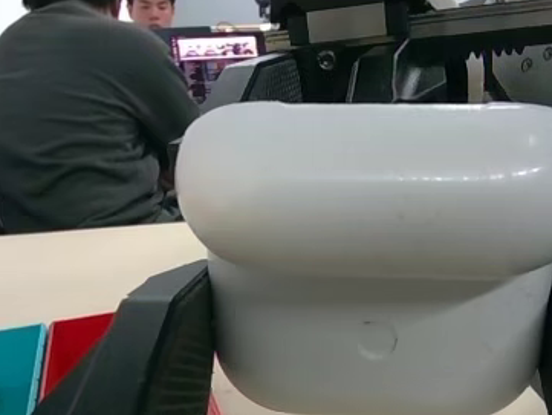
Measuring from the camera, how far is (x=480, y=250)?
7.2 centimetres

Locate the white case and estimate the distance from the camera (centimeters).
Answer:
(381, 256), 7.6 centimeters

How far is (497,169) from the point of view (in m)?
0.07

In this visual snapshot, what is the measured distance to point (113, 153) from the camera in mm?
1065

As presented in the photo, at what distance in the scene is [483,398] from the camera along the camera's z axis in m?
0.09

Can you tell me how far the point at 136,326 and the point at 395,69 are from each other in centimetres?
11.1

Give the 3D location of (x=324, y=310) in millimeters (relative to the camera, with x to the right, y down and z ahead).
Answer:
(7, 15, 87)

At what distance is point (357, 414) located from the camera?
93 millimetres

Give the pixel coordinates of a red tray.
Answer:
(89, 340)

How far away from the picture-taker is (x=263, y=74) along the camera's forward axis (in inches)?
6.34

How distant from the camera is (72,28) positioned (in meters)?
1.05

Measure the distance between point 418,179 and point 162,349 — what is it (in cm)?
3.7

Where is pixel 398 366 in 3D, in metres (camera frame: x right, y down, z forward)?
(0.018, 0.023, 0.086)

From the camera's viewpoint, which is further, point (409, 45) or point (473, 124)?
point (409, 45)

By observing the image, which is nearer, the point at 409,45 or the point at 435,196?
the point at 435,196

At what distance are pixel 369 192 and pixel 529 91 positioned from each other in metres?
0.20

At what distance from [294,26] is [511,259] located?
0.11 meters

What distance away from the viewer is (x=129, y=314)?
0.08m
